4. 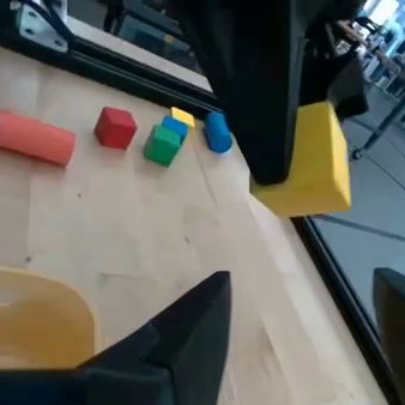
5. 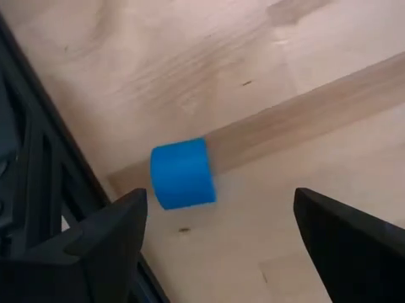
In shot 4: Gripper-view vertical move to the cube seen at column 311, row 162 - up
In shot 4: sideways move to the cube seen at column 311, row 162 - 0.7cm to the right
